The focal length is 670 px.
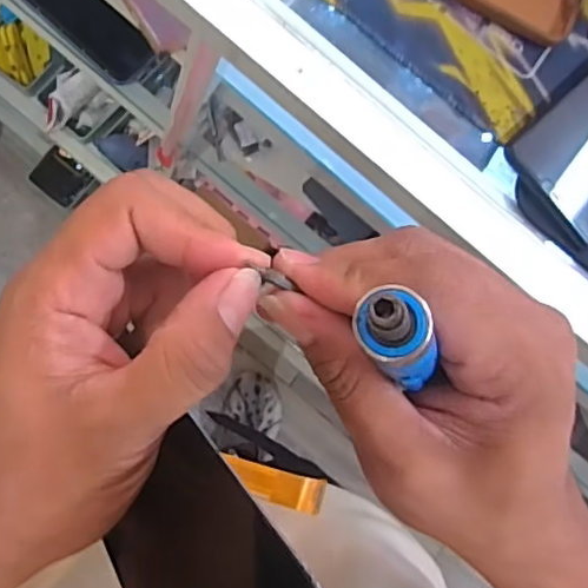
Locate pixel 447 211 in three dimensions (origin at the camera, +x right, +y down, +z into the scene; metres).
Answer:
(0.080, -0.045, 0.364)

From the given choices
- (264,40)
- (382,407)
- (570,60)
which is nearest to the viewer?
(382,407)

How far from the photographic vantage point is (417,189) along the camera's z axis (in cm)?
35.8

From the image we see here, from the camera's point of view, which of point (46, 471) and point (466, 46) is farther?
point (466, 46)

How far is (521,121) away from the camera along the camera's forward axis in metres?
0.372

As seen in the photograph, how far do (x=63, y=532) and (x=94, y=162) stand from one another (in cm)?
89.1

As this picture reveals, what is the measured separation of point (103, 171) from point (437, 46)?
0.777 metres

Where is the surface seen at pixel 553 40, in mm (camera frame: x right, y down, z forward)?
(143, -141, 372)

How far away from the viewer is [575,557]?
10.41 inches

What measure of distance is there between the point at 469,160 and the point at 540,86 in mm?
62

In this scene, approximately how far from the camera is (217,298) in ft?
0.660

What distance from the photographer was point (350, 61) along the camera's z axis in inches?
13.79

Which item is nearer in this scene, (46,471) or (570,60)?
(46,471)

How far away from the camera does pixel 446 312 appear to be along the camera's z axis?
0.202 m

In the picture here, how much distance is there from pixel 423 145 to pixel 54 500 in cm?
25.3

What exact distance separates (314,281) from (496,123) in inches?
8.15

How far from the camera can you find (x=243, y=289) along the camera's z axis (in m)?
0.208

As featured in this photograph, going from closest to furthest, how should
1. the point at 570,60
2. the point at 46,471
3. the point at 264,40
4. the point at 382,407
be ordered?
the point at 46,471 → the point at 382,407 → the point at 264,40 → the point at 570,60

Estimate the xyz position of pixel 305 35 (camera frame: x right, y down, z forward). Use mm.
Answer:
(7, -138, 346)

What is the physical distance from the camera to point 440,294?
0.660 ft

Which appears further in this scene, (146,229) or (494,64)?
(494,64)

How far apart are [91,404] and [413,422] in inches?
3.89

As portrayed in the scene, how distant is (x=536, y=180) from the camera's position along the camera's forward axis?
0.367 meters
